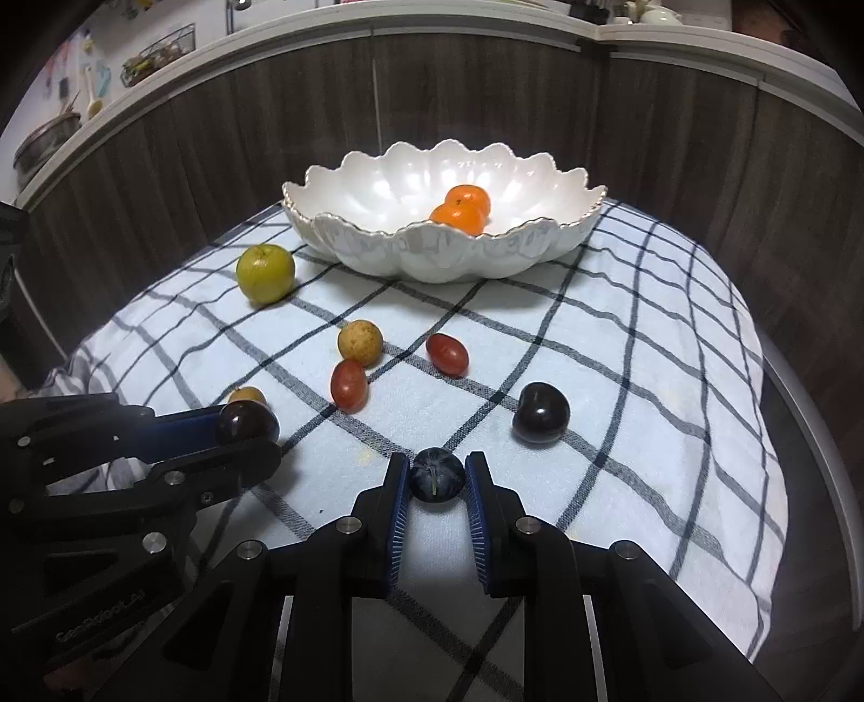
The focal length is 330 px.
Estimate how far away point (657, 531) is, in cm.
11.0
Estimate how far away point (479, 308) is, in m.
0.222
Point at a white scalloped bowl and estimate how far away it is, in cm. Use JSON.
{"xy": [364, 213], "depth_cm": 32.3}
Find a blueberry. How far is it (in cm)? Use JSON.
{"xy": [436, 478], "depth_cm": 11.3}
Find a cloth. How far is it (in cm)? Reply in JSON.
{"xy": [664, 459], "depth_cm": 13.3}
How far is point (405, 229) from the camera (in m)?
0.163
